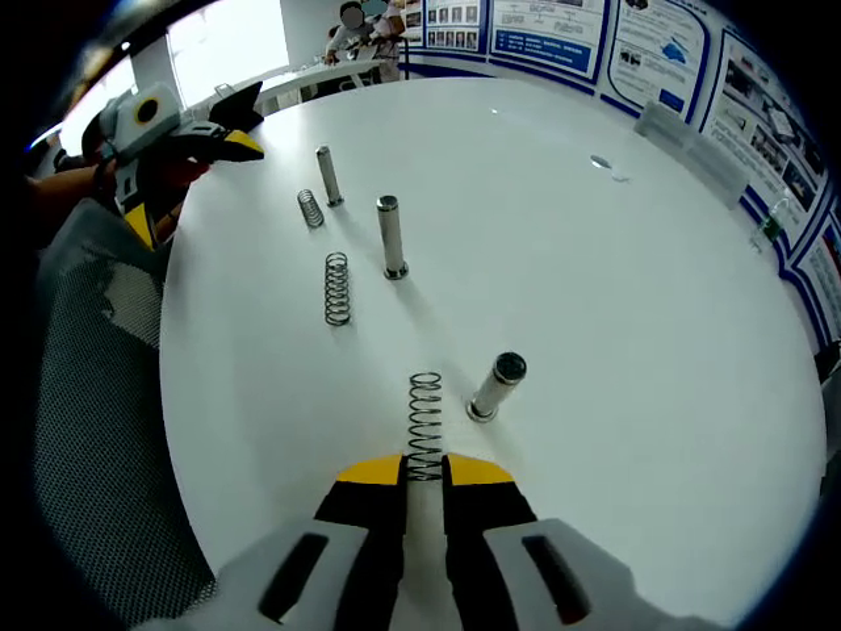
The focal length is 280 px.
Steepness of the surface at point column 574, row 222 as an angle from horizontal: 0 degrees
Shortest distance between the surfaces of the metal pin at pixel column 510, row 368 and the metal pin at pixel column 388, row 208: 9.2 centimetres
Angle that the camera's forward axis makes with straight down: 32 degrees
